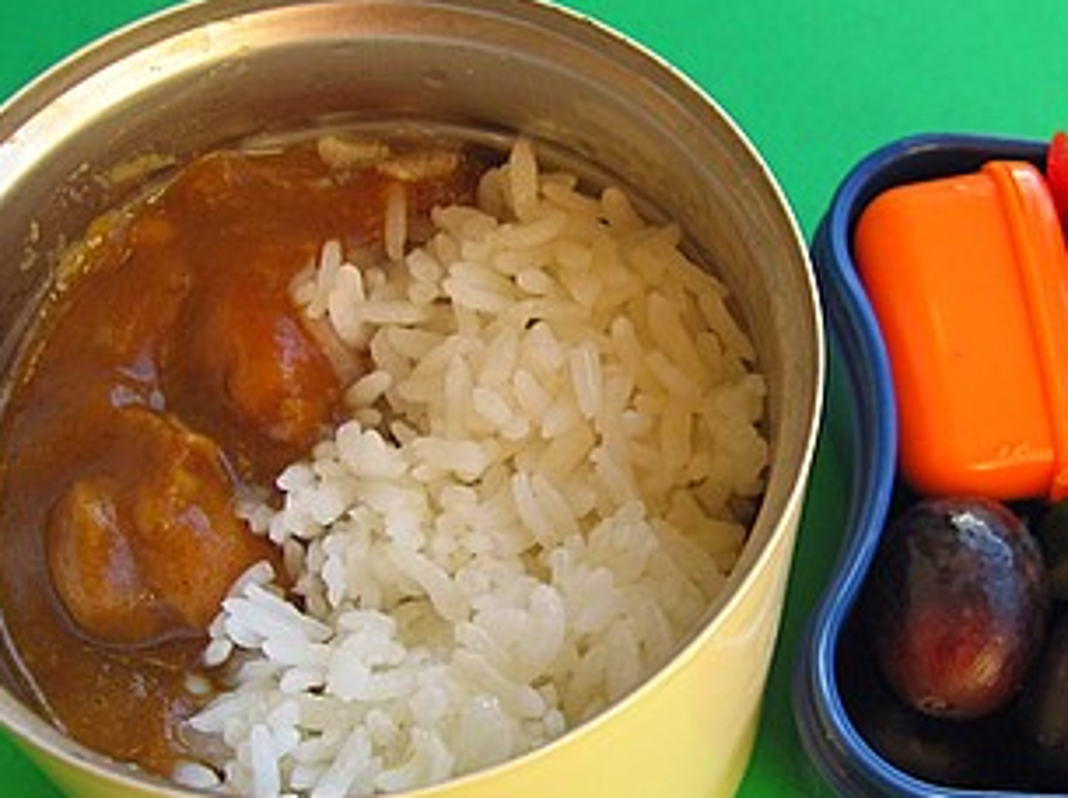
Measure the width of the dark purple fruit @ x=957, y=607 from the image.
0.8 inches
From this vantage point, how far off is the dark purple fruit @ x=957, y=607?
13.1 inches
